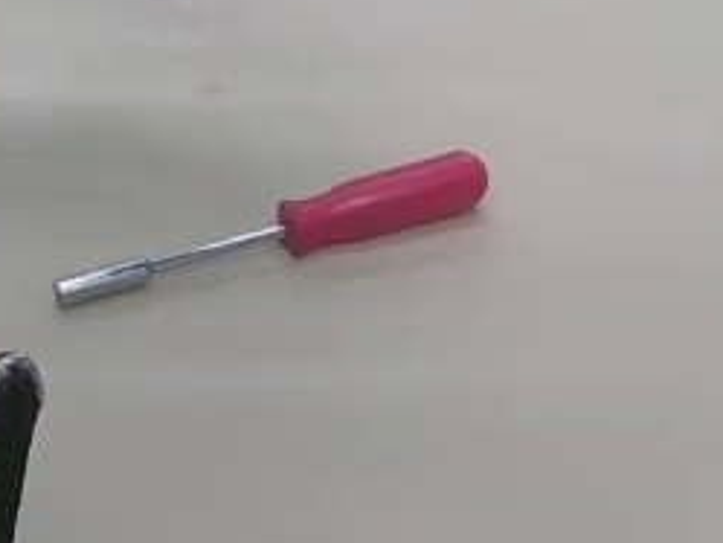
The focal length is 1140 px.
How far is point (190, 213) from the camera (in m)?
0.437
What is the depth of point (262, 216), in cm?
43.9
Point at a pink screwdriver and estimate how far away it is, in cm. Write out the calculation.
Location: (436, 190)
Edge pixels: (55, 295), (486, 175)
Apparent size = √((486 − 55)² + (295 − 175)²) = 447 px
True size ≈ 16.9 cm
Depth = focal length × true size ÷ apparent size = 1140 × 16.9 ÷ 447 = 43.1 cm
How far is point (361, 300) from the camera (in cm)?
40.9
